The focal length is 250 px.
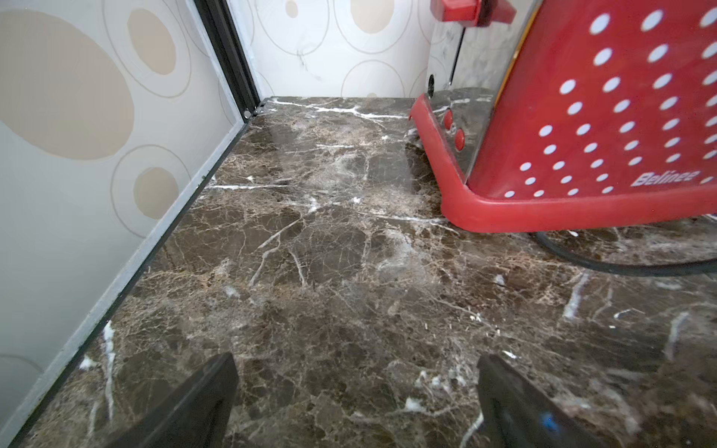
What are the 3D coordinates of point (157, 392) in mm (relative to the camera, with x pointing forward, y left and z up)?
(161, 127, -101)

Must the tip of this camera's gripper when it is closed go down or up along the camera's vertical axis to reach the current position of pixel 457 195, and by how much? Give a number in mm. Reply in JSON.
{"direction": "up", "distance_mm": 71}

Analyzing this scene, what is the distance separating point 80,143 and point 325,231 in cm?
22.7

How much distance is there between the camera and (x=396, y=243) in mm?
216

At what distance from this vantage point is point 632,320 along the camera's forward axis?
168mm

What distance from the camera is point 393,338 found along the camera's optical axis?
0.560 ft

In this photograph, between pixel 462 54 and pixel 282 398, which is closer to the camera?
pixel 282 398

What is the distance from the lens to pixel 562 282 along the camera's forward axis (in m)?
0.186

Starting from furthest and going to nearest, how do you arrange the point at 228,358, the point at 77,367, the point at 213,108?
the point at 213,108
the point at 77,367
the point at 228,358

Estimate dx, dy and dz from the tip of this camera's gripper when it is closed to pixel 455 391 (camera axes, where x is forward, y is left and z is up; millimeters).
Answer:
(55, -60, -44)

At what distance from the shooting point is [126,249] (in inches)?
10.39

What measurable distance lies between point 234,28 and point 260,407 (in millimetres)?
441

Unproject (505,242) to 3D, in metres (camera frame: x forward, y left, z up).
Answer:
(0.209, -0.125, -0.015)

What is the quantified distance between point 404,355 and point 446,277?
6.4cm

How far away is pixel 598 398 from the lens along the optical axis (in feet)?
0.472

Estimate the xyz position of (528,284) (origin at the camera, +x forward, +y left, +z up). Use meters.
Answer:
(0.187, -0.129, -0.042)

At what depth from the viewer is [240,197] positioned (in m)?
0.264

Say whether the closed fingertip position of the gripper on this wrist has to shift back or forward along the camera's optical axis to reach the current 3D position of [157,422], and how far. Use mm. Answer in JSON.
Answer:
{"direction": "back", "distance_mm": 32}

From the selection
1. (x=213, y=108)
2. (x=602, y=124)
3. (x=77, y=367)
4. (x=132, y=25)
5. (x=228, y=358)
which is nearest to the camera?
(x=228, y=358)

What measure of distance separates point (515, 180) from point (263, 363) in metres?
0.204

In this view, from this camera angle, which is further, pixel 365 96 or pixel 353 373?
pixel 365 96

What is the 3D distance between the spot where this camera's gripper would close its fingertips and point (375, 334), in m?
0.082

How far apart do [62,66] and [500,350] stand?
392 mm

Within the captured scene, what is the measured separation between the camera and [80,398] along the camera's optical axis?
0.161 m

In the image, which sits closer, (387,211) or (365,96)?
(387,211)

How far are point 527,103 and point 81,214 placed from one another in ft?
1.156

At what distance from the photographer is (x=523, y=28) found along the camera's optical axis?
12.1 centimetres
